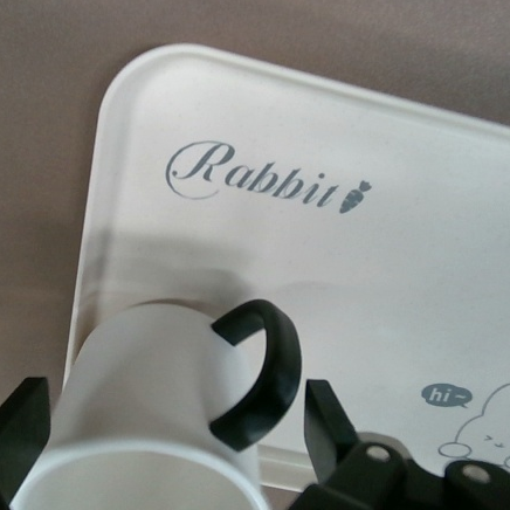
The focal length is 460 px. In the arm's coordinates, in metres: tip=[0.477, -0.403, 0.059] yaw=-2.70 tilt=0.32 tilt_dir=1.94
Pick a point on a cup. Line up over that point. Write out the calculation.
Cup: pixel (160, 399)
Where the gripper would land: (176, 405)
Gap right in the image ≈ -0.005 m
Gap up in the image ≈ 0.005 m
Image right, in the arm's axes = (cos(yaw), sin(yaw)) = (cos(-2.70), sin(-2.70)) = (-0.904, -0.427)
Image up, in the arm's axes = (-sin(yaw), cos(yaw)) = (0.427, -0.904)
Move = gap right × image right + gap up × image up = -0.005 × (-0.904, -0.427) + 0.005 × (0.427, -0.904) = (0.007, -0.002) m
Goal = tip + move = (0.477, -0.403) + (0.007, -0.002) = (0.484, -0.405) m
Distance to move = √(0.007² + (-0.002)²) = 0.007 m
Lined up before the move (within 0.02 m)? 0.007 < 0.02, so yes
